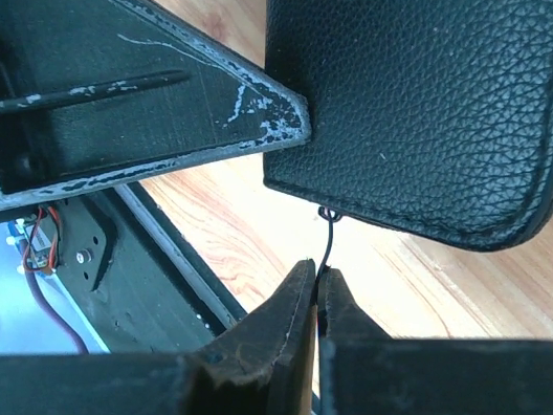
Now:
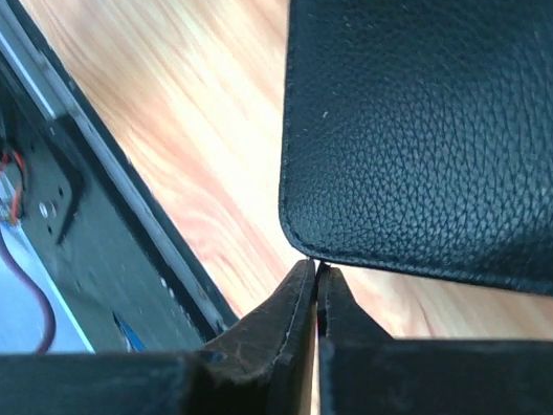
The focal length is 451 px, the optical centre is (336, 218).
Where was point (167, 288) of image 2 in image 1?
[202, 321]
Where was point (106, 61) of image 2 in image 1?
hidden
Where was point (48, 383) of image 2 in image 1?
on the gripper
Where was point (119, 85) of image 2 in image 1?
hidden
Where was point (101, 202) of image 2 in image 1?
[133, 247]
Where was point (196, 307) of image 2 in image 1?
hidden
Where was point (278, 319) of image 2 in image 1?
on the gripper
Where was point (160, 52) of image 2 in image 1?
hidden
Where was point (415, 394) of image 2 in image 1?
on the gripper
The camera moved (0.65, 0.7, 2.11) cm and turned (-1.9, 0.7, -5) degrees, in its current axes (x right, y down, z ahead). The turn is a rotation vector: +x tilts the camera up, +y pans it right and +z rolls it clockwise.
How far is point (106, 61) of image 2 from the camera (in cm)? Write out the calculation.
Match in image 1: hidden, so can't triangulate
Depth ≈ 24.1 cm
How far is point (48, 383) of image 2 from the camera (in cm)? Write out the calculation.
Match in image 1: it moves with the camera, so can't triangulate
Depth ≈ 3.2 cm
